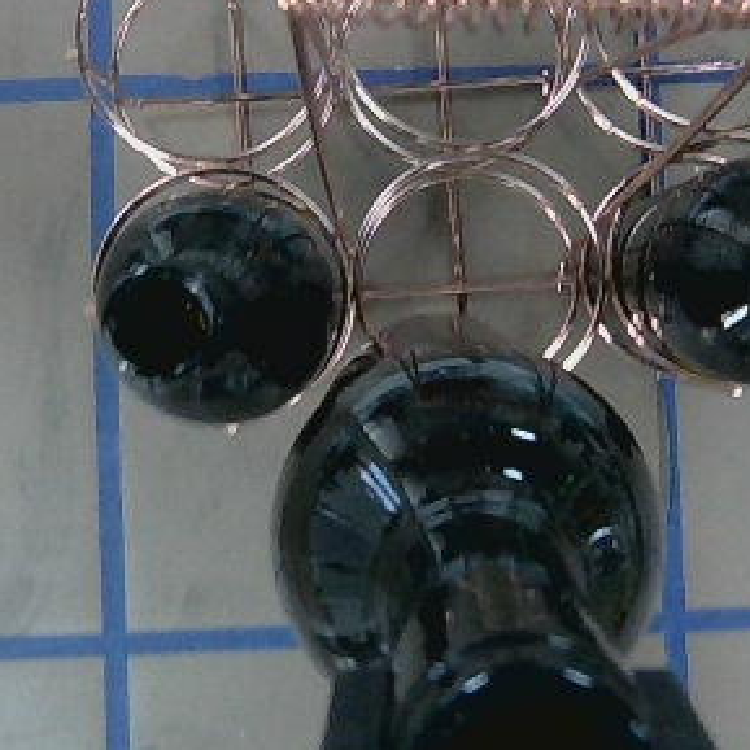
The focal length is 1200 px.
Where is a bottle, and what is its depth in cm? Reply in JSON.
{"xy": [465, 496], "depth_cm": 19.5}
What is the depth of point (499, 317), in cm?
51.5
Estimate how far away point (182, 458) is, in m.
0.509
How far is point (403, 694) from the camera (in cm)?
13.8
